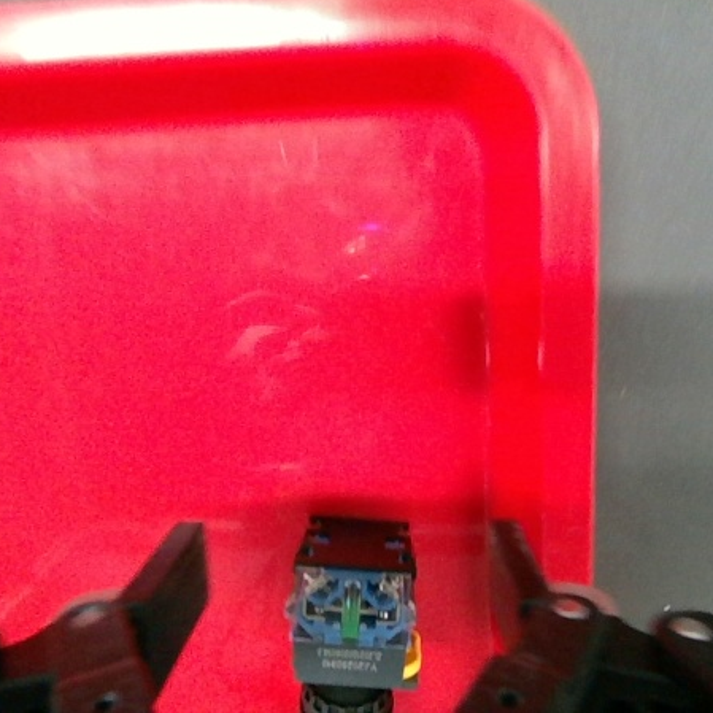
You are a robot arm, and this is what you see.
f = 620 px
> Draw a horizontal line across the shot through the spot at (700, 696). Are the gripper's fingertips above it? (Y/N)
Y
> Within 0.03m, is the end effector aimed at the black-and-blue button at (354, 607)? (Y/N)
Y
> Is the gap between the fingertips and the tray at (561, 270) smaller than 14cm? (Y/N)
Y
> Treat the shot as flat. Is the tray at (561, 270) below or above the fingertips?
above
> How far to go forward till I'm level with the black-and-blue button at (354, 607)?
0.007m
